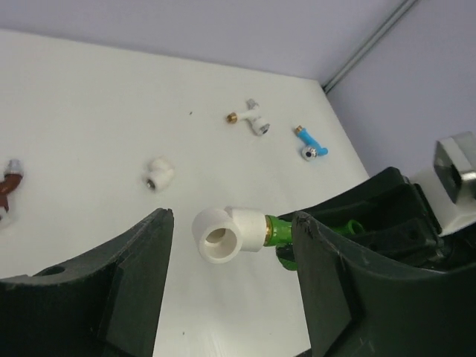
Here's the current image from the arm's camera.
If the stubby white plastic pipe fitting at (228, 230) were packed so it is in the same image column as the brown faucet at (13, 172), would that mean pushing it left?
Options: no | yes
yes
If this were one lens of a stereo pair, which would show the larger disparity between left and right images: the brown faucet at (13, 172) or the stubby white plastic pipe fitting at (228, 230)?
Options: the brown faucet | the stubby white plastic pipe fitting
the stubby white plastic pipe fitting
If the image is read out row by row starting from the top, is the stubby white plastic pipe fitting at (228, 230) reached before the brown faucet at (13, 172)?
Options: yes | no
no
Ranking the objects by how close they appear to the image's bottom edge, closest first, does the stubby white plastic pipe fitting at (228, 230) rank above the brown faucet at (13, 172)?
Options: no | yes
yes
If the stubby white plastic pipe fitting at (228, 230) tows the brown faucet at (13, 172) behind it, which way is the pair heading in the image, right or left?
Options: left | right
right
